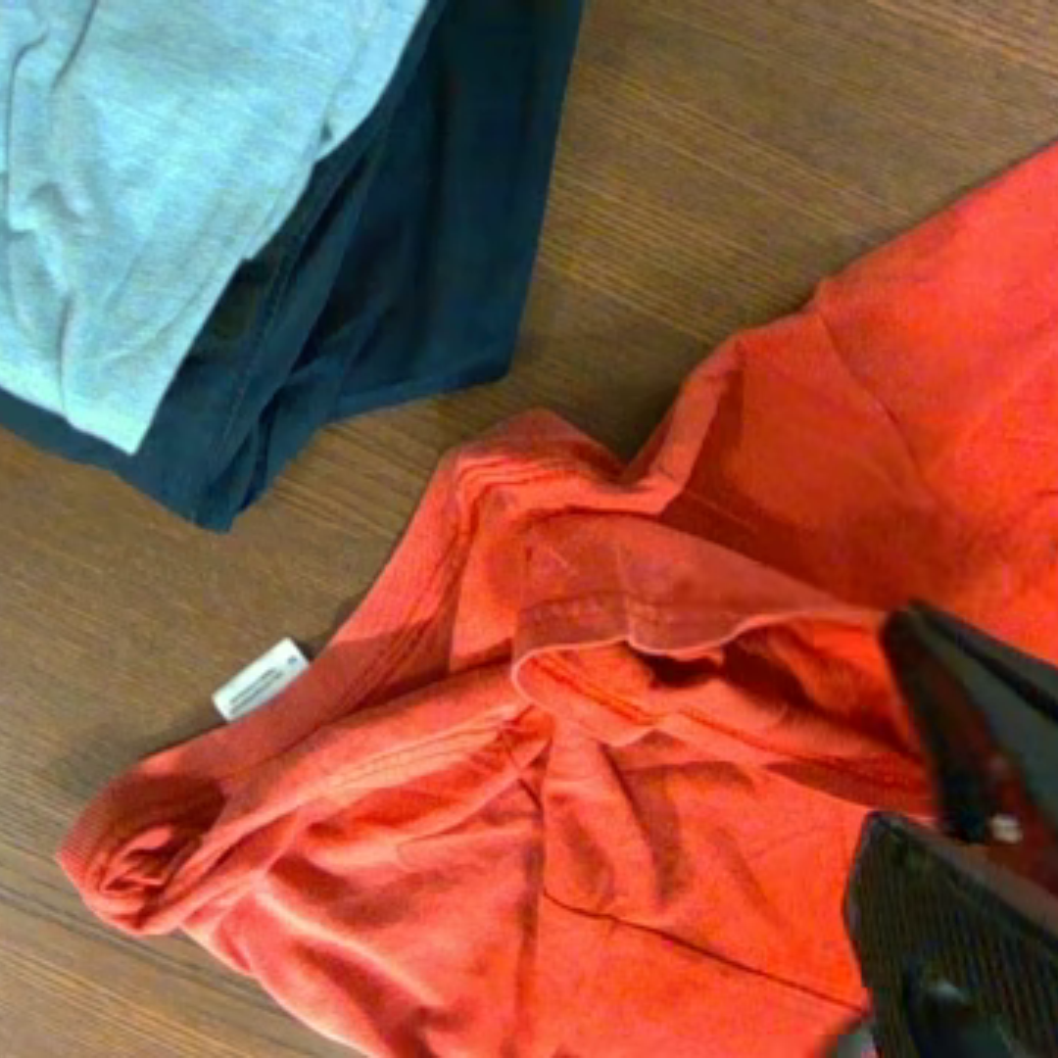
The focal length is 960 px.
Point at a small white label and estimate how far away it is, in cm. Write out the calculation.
Pixel: (260, 683)
Edge pixels: (220, 712), (302, 649)
Size in the image = sqrt((302 - 220)**2 + (712 - 649)**2) = 103 px
Actual size ~ 3.4 cm
Distance from the camera = focal length * actual size / size in the image = 960 * 3.4 / 103 = 31.7 cm
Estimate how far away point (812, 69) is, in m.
0.300
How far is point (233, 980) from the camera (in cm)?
32.1
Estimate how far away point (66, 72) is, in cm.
23.1
